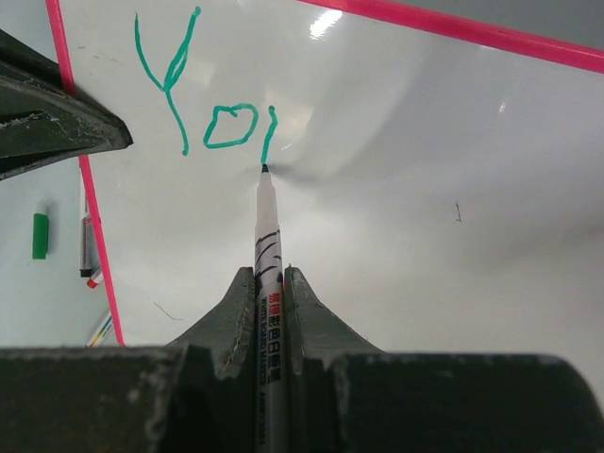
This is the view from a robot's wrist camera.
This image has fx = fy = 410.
Prompt: Say the depth of the surface at (294, 196). Answer in mm. Number only.
Response: 192

Prompt: What's the z-distance of the surface at (310, 209) from the camera? Answer in mm. Number only.
Response: 194

Prompt: Which lies at a shorter distance from the camera: the surface at (394, 176) or the surface at (135, 255)?
Response: surface at (394, 176)

Prompt: How long would a straight line from the surface at (394, 176) to the surface at (220, 38) be? Answer in mm. Number only.
Response: 89

Prompt: From where this photo was taken, how far away is the surface at (324, 215)? Answer in mm. Number only.
Response: 193

